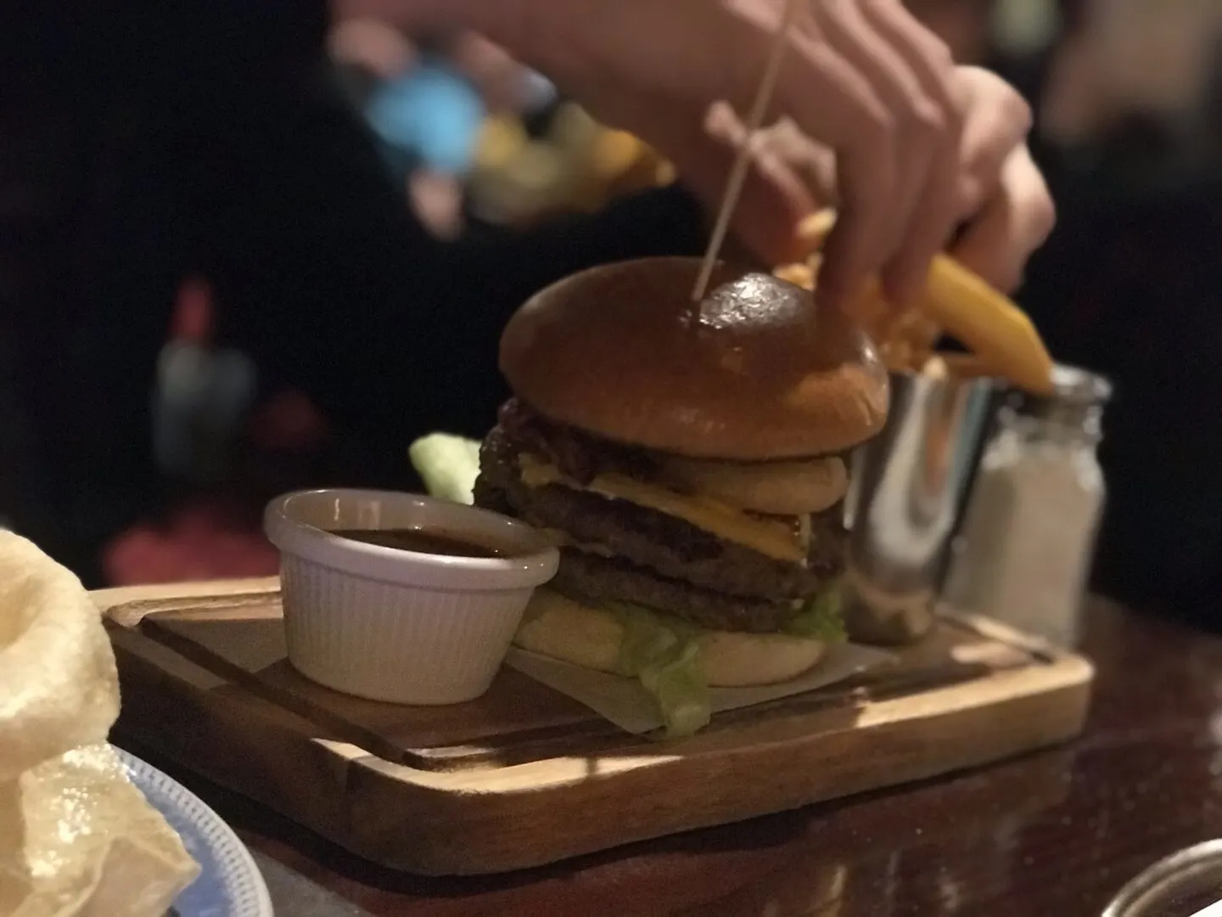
Operator: Before I go further, how long is the glass salt shaker? In cm, please. Digits only.
Robot: 9
Operator: Before I go further, how long is the beef patty at <658, 541>? In cm, please. Digits only.
Robot: 10
Operator: Work out whether the glass salt shaker or the burger bottom bun is the more distant one.
Robot: glass salt shaker
Operator: the glass salt shaker, width
In cm, please. Digits only.
Robot: 5
Operator: Planning a pinch grasp on the burger: how wide is it? In cm, please. Digits only.
Robot: 11
